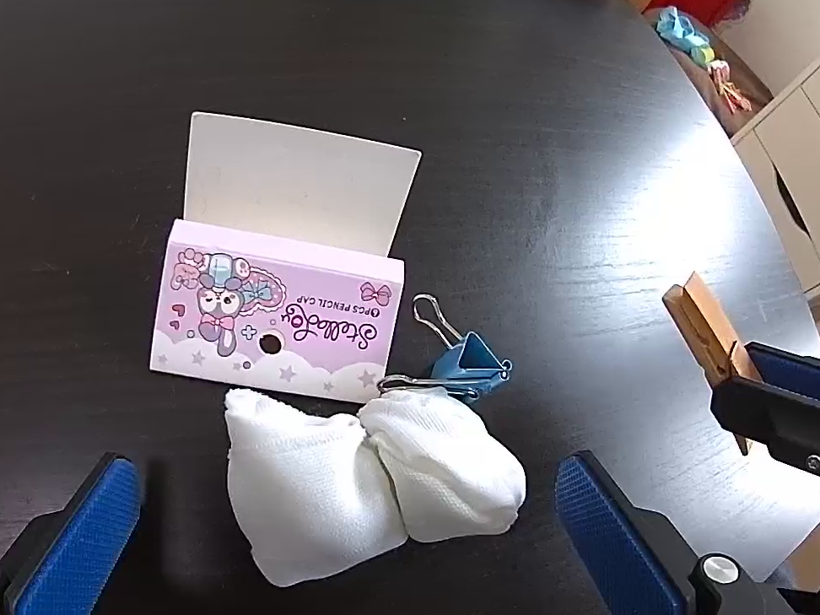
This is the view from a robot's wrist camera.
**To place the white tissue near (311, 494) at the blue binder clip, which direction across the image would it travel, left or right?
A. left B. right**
B

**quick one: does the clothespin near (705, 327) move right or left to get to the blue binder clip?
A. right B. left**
B

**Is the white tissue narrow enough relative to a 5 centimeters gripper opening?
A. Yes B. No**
A

